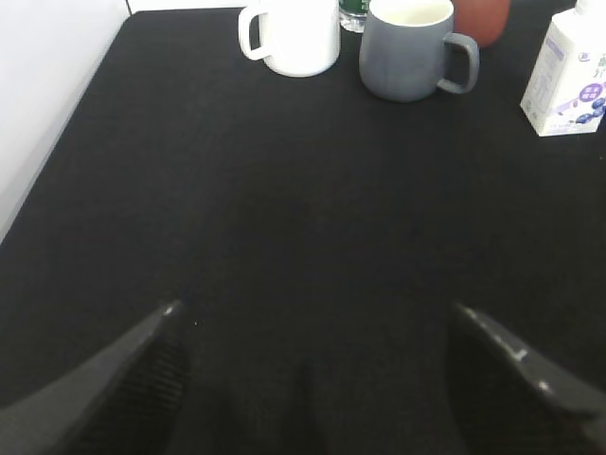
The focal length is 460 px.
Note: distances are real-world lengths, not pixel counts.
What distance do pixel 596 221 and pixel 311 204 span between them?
221mm

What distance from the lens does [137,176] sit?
0.419 metres

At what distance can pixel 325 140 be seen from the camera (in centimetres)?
44.2

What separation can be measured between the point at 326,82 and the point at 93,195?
262 millimetres

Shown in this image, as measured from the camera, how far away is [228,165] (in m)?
0.425

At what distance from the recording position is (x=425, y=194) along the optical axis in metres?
0.391

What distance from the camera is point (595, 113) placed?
0.422 m

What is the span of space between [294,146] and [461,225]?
0.550 feet

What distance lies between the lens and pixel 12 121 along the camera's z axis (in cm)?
44.4

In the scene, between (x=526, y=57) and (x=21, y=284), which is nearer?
(x=21, y=284)

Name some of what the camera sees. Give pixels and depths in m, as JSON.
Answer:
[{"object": "white cup", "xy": [295, 39], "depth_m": 0.479}]

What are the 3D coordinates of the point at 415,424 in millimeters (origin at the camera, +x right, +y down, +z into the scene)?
(65, 122, 271)

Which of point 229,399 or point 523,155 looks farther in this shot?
point 523,155

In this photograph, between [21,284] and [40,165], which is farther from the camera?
[40,165]

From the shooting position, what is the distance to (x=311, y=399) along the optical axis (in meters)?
0.282

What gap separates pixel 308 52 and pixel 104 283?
0.303 m

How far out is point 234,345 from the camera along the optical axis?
0.307 m

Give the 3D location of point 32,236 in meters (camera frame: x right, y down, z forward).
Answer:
(-0.217, 0.020, 0.378)
